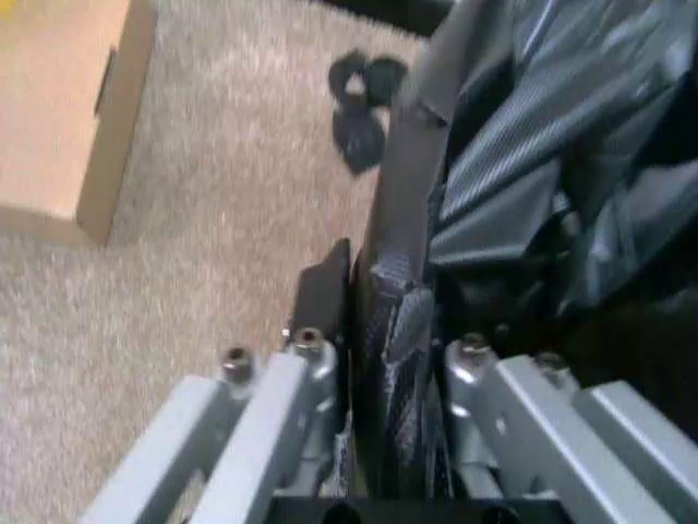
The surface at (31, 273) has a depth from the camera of 284 millimeters.
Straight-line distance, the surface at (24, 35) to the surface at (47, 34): 14 millimeters.
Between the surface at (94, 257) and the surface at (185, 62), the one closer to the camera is the surface at (94, 257).
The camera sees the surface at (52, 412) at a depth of 275 millimeters.
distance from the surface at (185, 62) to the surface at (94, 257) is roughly 175 millimeters
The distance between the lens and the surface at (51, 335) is 284 millimeters.
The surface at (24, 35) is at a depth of 266 millimeters.
